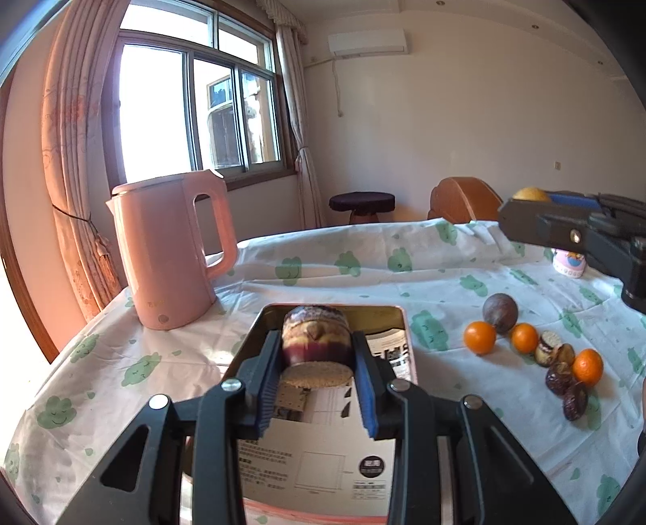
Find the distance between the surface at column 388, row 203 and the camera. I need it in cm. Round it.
197

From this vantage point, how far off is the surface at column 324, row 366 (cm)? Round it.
10

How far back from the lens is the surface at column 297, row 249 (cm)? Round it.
42

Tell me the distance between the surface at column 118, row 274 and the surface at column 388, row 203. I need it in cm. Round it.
195

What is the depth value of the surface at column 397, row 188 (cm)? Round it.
230

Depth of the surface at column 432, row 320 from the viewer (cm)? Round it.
28

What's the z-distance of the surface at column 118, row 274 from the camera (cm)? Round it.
69

